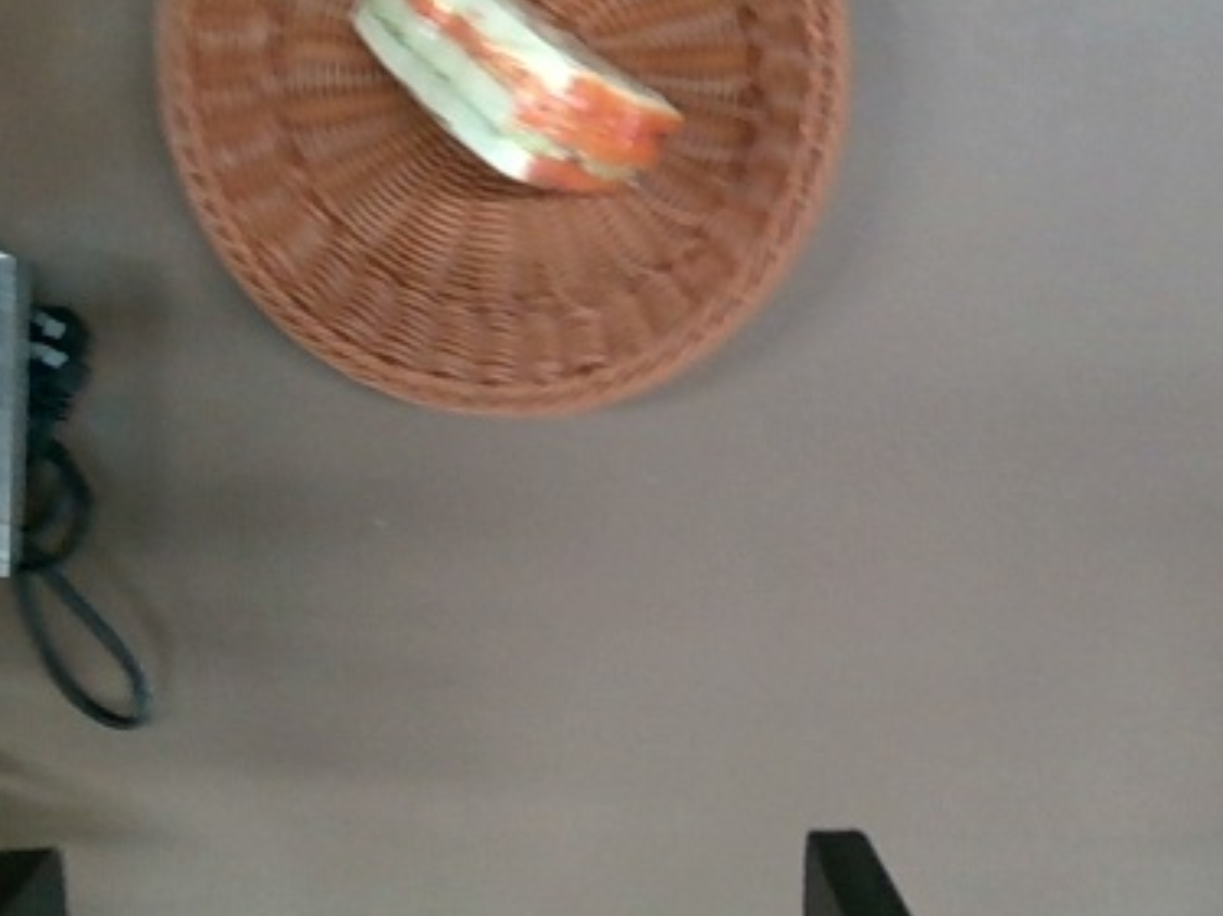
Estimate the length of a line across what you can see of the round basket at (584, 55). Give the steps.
Real size ≈ 29.0 cm
Opposite edges: (161, 55), (846, 55)
Size in pixels = 846 - 161 = 685 px
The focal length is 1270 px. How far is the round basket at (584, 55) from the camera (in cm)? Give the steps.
Distance = focal length * real size / size in pixels = 1270 * 29.0 / 685 = 53.8 cm
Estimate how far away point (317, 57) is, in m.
0.57
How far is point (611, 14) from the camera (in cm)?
55.9
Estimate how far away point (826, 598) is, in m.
0.64
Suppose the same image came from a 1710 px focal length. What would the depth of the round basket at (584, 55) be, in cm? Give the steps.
Distance = focal length * real size / size in pixels = 1710 * 29.0 / 685 = 72.4 cm
